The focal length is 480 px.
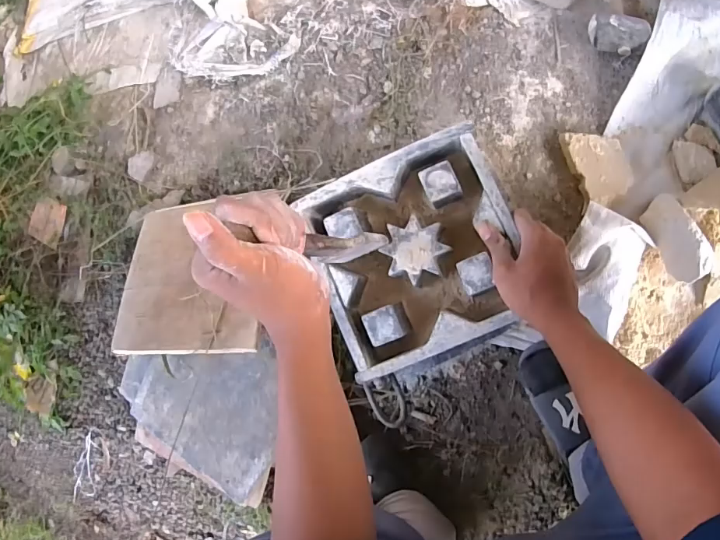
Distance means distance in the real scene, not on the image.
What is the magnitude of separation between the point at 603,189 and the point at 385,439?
1.521ft

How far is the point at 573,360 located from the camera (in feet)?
1.327

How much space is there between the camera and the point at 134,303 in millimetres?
660

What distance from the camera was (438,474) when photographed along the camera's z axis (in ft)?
2.112

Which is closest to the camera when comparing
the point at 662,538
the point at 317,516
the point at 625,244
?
the point at 662,538

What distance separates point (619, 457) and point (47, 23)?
4.449 feet

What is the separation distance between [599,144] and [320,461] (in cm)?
53.6

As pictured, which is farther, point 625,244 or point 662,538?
point 625,244

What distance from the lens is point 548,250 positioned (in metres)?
0.470

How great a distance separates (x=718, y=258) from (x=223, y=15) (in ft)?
2.853

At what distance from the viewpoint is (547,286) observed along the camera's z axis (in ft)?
1.507

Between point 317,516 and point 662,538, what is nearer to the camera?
point 662,538

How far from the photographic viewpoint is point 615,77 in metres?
0.594

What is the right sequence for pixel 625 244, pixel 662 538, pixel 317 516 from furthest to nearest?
pixel 625 244 > pixel 317 516 > pixel 662 538

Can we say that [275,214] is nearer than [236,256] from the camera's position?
No

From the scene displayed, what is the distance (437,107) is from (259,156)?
0.280 meters

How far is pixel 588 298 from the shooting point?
574 millimetres

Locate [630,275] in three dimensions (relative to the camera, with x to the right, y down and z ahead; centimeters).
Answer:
(35.1, 0.0, 55.4)

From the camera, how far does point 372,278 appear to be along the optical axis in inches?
23.33

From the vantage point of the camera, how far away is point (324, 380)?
339 mm

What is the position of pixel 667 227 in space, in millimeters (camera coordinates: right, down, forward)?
(392, -65, 524)

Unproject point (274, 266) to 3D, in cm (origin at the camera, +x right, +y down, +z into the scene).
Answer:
(-5.1, -0.2, 28.8)

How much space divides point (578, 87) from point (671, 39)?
170 mm
